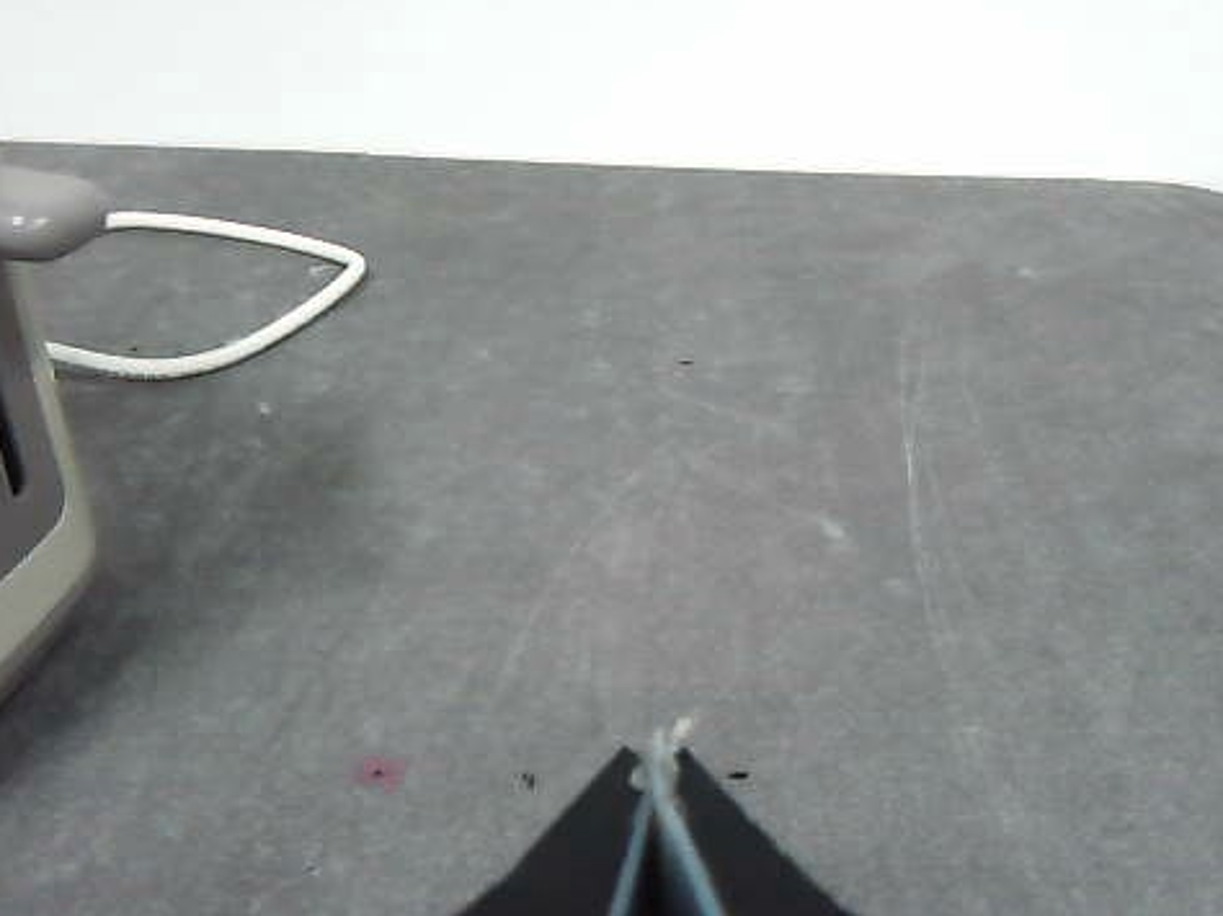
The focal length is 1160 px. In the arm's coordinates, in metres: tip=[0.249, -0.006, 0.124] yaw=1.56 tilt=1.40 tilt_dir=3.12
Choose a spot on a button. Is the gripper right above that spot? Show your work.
Button: pixel (16, 210)
Where the gripper would land: below the image
Offset right in the image ≈ -0.131 m
Offset up in the image ≈ 0.134 m
Image right, in the arm's axes = (cos(yaw), sin(yaw)) = (cos(1.56), sin(1.56)) = (0.011, 1.000)
Image up, in the arm's axes = (-sin(yaw), cos(yaw)) = (-1.000, 0.011)
Move = offset right × image right + offset up × image up = -0.131 × (0.011, 1.000) + 0.134 × (-1.000, 0.011) = (-0.135, -0.130) m
Target = tip + move = (0.249, -0.006) + (-0.135, -0.130) = (0.114, -0.136) m
Distance to move = √((-0.135)² + (-0.130)²) = 0.187 m
Lined up (within 0.02 m)? 0.187 ≥ 0.02, so no
